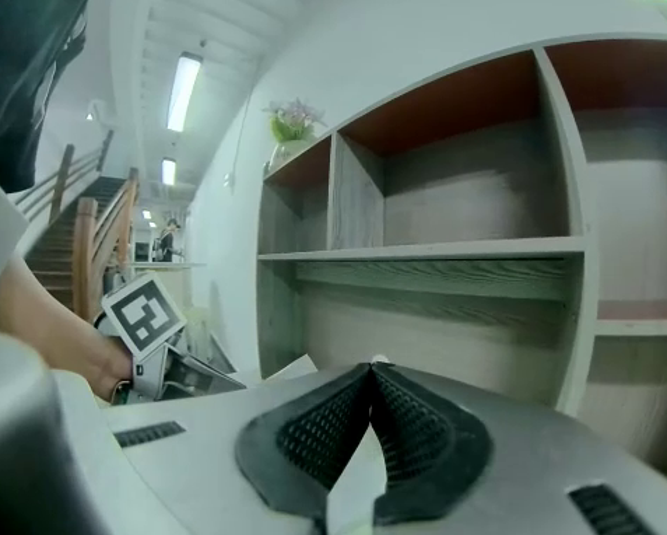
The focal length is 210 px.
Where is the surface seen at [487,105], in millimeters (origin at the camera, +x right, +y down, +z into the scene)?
(199, -222, 192)

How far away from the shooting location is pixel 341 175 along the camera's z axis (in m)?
0.329

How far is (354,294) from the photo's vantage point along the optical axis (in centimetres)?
45.8

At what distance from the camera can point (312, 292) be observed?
1.897ft

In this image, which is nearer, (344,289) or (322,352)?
(344,289)

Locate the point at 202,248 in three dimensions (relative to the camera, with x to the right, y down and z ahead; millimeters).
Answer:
(-1478, -197, 2253)

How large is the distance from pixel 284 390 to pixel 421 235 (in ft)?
1.072

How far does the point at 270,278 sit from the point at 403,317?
372mm

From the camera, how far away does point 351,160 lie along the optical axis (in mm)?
340

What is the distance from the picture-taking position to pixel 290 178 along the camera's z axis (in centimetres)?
53.1

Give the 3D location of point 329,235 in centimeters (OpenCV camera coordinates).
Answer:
(-0.7, -4.8, 32.1)

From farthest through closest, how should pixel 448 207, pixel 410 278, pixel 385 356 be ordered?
pixel 385 356
pixel 410 278
pixel 448 207

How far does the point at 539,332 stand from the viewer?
195 millimetres

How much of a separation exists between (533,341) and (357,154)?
40.8cm

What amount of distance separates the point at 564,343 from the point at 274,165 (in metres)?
0.639

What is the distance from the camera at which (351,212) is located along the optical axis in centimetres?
34.5

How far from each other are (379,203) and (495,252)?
0.892 feet

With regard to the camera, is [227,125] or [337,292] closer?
[337,292]

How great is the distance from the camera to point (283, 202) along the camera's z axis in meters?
0.591

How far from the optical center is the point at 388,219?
15.47 inches

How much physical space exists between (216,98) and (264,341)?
2.479 m

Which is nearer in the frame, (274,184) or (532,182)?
(532,182)

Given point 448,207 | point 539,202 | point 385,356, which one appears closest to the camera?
point 539,202
